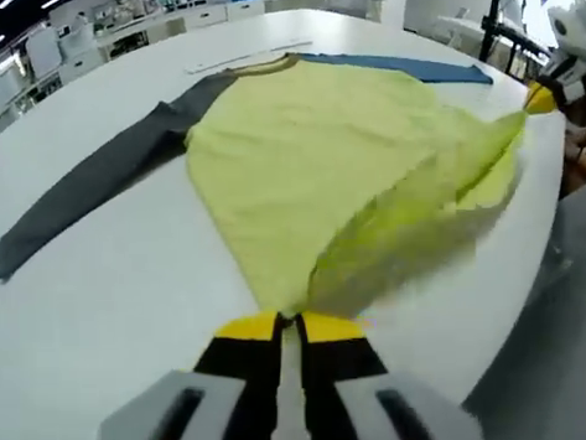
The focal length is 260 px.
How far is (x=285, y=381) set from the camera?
0.413 feet

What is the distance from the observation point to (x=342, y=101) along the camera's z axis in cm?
30.3

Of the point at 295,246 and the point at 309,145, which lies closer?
the point at 295,246

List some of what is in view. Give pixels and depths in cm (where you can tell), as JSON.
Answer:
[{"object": "thin pale strip", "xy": [247, 52], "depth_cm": 47.0}, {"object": "round white table", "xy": [67, 321]}, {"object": "long-sleeved shirt", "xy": [302, 148], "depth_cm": 24.3}]

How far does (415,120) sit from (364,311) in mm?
239

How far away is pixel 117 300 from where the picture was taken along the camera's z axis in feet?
0.50

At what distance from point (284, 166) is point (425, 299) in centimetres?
15.8

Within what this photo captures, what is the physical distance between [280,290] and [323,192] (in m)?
0.09

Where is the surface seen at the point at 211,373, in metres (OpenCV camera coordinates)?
(-0.025, 0.049, 0.069)

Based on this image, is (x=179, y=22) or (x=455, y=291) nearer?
(x=455, y=291)

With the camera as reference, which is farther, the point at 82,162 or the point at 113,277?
the point at 82,162

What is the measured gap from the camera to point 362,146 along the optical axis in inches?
9.54

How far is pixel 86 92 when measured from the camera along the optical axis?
1.528 ft

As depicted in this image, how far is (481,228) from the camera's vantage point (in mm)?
180

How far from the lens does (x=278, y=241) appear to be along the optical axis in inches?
7.15

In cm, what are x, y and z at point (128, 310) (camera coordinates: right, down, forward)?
(-11.4, 6.6, 14.9)

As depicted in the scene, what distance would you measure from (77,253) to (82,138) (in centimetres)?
25.1

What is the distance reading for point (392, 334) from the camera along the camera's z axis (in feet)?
0.46
